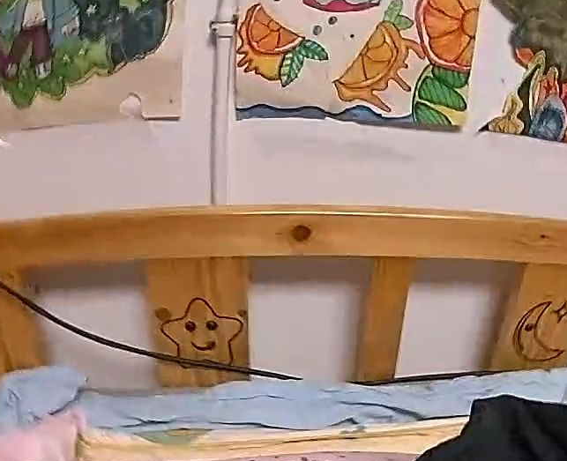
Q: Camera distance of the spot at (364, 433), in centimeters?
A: 53.6 centimeters
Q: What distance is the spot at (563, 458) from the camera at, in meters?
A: 0.148 meters
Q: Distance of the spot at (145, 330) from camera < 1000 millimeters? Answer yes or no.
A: yes
